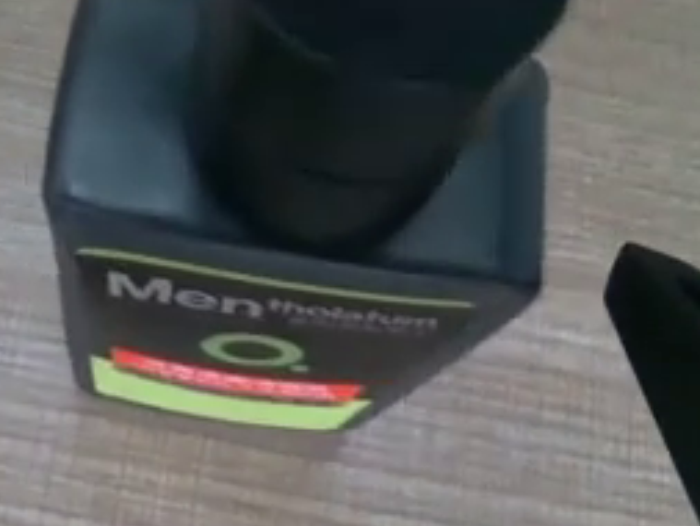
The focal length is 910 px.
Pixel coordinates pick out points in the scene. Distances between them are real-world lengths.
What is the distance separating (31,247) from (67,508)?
0.059 metres

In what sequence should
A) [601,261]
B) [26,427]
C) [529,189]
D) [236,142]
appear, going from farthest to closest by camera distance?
1. [601,261]
2. [26,427]
3. [529,189]
4. [236,142]

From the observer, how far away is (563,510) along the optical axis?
204 mm

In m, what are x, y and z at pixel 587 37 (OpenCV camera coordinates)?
(0.060, -0.058, 0.254)

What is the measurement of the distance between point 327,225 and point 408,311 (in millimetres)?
23

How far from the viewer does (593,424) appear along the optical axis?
214mm

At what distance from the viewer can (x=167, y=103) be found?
4.24 inches

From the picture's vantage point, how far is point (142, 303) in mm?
124

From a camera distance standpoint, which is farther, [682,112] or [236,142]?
[682,112]

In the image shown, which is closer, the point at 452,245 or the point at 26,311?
the point at 452,245

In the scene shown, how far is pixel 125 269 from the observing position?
0.374 ft

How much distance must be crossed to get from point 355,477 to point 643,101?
0.414 feet

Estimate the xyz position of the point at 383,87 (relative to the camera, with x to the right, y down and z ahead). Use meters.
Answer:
(0.002, -0.015, 0.082)

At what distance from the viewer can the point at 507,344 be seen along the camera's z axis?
215 mm

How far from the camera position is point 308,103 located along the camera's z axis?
0.280ft

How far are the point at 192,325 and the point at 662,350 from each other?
0.062 m

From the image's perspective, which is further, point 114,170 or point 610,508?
point 610,508

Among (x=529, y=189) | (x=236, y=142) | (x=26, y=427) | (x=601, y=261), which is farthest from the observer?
(x=601, y=261)

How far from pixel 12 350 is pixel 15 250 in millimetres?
23

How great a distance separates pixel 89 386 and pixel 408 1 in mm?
118

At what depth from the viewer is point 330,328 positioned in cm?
12.9

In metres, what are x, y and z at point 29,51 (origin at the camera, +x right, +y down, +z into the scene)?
(-0.078, -0.052, 0.211)

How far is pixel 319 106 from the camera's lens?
0.085m
